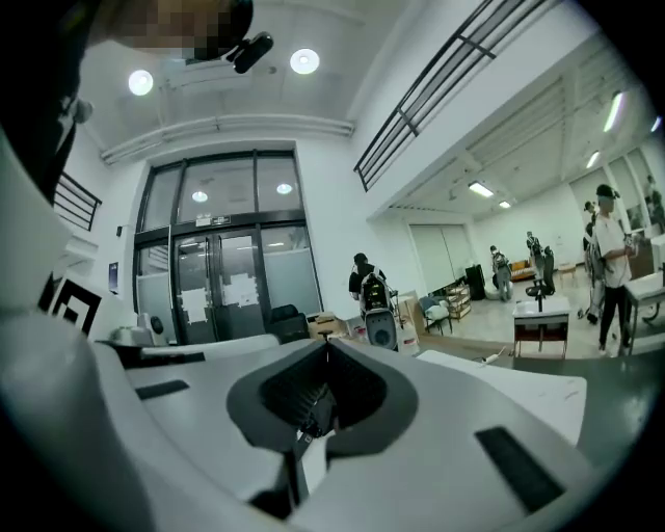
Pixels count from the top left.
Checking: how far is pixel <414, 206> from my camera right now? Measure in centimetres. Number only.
336.2
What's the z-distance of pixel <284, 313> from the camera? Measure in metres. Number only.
1.893
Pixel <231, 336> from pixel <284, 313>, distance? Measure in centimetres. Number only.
119.4
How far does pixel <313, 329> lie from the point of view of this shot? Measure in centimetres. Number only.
202.6
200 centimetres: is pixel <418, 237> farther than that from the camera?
Yes.
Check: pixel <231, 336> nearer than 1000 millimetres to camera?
No.
